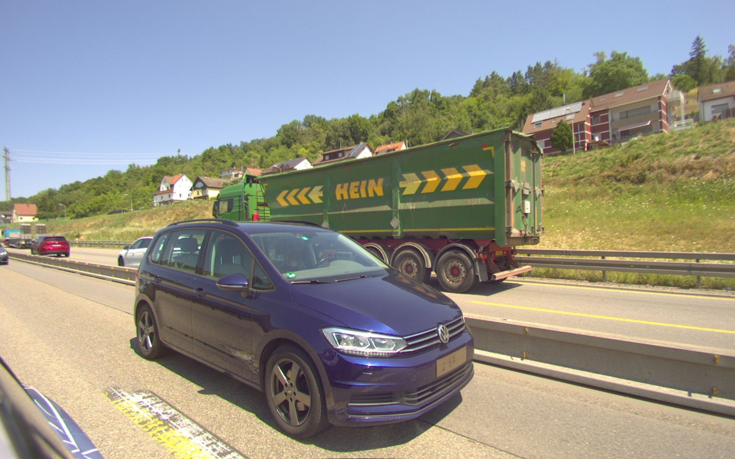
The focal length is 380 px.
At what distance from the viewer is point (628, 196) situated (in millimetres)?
28284

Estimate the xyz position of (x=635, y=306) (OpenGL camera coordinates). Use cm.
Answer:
(526, -146, -733)

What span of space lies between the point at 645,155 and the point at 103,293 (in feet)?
125

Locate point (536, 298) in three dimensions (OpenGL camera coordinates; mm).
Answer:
(3783, -1485, -8293)

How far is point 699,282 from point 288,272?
10.4 meters

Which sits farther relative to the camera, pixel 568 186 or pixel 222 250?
pixel 568 186

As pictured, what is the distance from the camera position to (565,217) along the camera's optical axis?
8.80m

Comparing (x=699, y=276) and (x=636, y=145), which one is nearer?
(x=699, y=276)

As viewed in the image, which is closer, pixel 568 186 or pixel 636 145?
pixel 568 186

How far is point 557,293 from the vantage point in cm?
896

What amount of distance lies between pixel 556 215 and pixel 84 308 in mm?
10191

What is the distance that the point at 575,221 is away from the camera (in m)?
9.64

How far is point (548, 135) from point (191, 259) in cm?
734

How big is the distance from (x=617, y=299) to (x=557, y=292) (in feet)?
3.93

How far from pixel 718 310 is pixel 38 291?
1597 cm

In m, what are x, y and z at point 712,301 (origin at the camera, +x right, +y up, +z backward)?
(7.20, -1.46, -7.84)

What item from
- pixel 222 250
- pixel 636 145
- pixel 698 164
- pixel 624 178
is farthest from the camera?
pixel 636 145

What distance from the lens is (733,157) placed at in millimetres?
25586

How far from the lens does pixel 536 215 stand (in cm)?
808

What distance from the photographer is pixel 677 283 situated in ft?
31.9

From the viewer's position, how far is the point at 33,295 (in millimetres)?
10035

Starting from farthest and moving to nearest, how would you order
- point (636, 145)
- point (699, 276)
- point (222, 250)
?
point (636, 145), point (699, 276), point (222, 250)

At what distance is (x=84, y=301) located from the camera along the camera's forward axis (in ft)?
28.8
